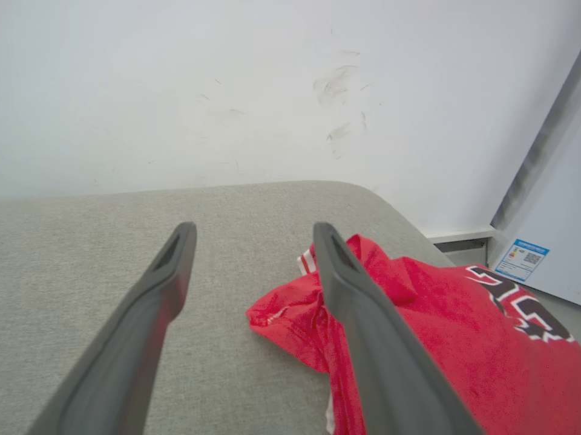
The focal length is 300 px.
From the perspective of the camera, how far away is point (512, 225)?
0.772 metres

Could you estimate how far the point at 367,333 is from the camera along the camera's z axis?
0.073 m

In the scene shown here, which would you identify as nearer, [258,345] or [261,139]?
[258,345]

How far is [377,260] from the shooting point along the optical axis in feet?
0.739

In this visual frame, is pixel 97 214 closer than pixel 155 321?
No

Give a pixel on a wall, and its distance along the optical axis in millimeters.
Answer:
(108, 91), 446 millimeters

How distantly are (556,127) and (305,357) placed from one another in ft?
2.738

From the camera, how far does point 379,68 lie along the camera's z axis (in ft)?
1.805

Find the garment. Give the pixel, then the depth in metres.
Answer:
[440, 326], 0.205 metres

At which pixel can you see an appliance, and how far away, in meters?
(580, 199), 0.647 meters

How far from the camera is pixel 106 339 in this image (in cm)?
6.0

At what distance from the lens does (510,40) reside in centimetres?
58.4

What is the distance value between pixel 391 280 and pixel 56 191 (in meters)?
0.593

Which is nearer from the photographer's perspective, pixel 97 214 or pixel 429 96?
pixel 97 214

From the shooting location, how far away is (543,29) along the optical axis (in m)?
0.589

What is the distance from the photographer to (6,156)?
446mm

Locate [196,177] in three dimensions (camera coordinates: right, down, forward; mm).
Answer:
(-187, -79, 571)

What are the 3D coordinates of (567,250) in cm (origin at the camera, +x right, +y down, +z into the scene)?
(61.3, 7.3, 70.9)

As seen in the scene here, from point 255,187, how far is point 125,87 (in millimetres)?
278

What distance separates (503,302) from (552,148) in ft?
2.176
